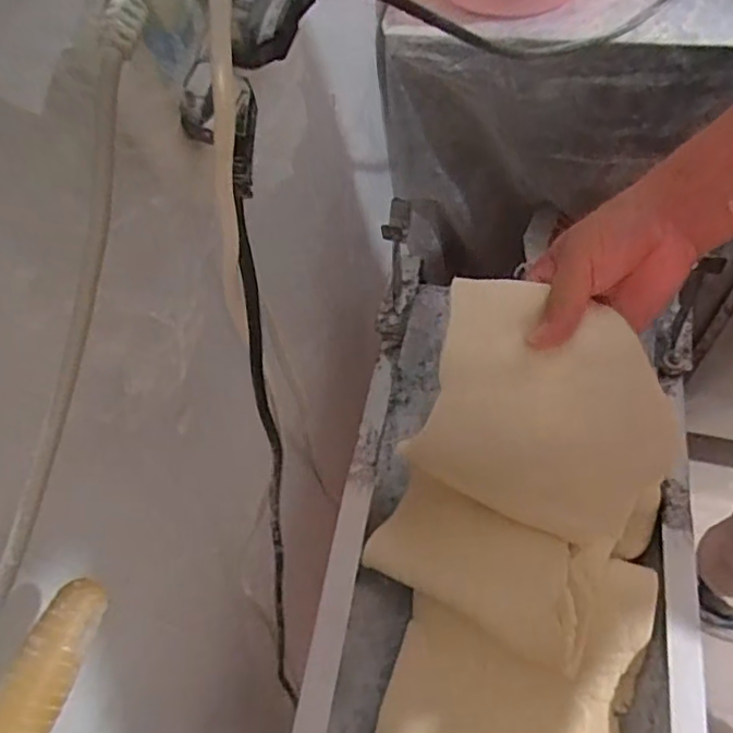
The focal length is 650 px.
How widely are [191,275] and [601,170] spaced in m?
0.765

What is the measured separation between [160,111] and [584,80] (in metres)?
0.637

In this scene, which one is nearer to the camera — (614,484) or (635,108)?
(614,484)

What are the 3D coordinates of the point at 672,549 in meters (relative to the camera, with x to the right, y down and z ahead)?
(0.298, 0.178, 0.626)

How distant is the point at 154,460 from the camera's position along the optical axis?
432 millimetres

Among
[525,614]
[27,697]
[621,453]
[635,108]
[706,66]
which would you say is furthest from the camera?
[635,108]

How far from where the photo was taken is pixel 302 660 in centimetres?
81.8

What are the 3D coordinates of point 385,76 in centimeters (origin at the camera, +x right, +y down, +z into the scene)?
(2.4, -37.3, 84.1)

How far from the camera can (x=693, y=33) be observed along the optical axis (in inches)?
27.72

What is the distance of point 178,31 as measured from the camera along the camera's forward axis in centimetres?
27.3

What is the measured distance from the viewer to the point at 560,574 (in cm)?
61.7

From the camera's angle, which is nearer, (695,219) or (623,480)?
(695,219)

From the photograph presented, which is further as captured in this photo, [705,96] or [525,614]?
[705,96]

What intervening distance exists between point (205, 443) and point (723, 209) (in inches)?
15.91

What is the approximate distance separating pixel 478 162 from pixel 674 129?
28.3 cm

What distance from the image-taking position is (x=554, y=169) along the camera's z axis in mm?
961

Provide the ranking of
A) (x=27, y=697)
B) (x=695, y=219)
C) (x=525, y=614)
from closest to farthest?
(x=27, y=697), (x=695, y=219), (x=525, y=614)

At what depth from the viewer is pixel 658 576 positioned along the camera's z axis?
2.039 feet

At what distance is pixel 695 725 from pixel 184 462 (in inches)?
18.74

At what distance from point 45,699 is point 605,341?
37.9 centimetres

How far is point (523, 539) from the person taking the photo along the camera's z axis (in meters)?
0.627

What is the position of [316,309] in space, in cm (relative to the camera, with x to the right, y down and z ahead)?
(-5.4, -6.1, 70.8)

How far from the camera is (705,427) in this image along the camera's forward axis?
1.144 metres
